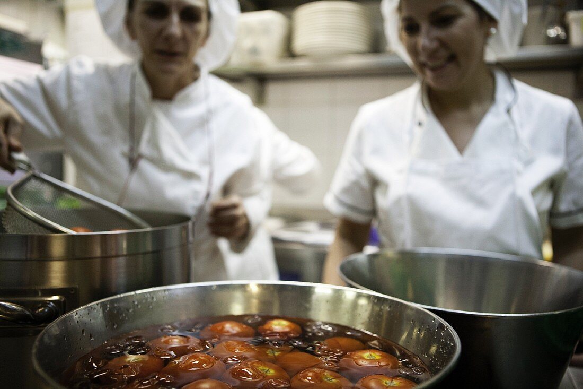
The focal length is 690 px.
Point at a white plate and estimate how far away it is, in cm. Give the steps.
Location: (326, 52)
Endpoints: (293, 52), (368, 51)
Apparent size = √((368 − 293)² + (52 − 51)²) = 75 px
Real size ≈ 26.5 cm
Depth = focal length × real size ÷ apparent size = 690 × 26.5 ÷ 75 = 243.8 cm
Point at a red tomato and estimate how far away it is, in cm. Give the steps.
Location: (255, 374)
Endpoints: (222, 375), (286, 373)
Apparent size = √((286 − 222)² + (375 − 373)²) = 64 px
Real size ≈ 6.3 cm
Depth = focal length × real size ÷ apparent size = 690 × 6.3 ÷ 64 = 67.9 cm
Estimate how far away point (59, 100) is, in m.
1.430
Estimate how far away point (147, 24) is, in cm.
132.5
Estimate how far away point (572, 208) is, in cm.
127.2
